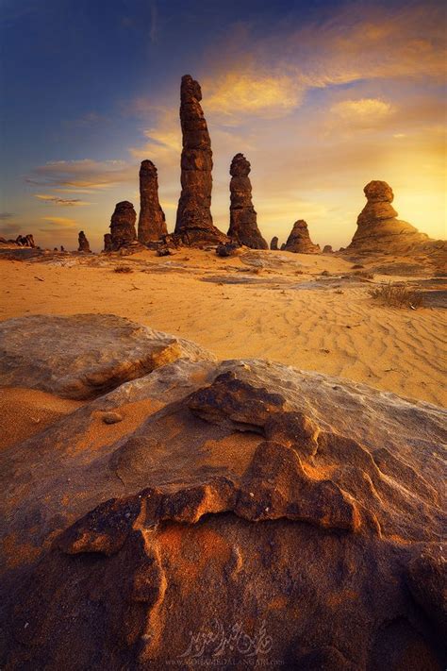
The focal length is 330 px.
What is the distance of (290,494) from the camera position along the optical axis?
3.72ft

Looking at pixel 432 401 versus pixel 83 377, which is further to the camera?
pixel 432 401

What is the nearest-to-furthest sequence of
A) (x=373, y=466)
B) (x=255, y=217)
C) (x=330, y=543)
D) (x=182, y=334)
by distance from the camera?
(x=330, y=543) < (x=373, y=466) < (x=182, y=334) < (x=255, y=217)

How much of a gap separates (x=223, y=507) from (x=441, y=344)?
558 centimetres

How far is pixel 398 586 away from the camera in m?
0.92

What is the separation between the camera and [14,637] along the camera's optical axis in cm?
88

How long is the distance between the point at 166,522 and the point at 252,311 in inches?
250

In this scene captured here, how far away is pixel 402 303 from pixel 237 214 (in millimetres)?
28365

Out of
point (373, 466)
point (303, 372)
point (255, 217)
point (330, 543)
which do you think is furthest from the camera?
point (255, 217)

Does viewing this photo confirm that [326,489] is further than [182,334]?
No

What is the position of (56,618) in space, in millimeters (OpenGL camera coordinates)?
(-457, -772, -907)

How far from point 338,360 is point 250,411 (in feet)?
11.4

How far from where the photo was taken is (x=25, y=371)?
275 centimetres

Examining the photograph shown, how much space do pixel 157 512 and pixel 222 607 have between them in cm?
32

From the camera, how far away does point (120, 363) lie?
283 centimetres

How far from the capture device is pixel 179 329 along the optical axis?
6.11 m

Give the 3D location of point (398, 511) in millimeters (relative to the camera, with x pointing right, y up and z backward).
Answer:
(626, -628, -1189)

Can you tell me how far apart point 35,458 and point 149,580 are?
104 centimetres

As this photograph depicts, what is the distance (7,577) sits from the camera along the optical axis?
1.05 meters

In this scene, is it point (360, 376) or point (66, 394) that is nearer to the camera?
point (66, 394)

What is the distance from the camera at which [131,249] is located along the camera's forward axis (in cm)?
2453

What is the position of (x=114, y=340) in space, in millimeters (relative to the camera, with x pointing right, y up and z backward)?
(-1087, -47, -3316)

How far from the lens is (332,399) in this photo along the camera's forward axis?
6.68ft
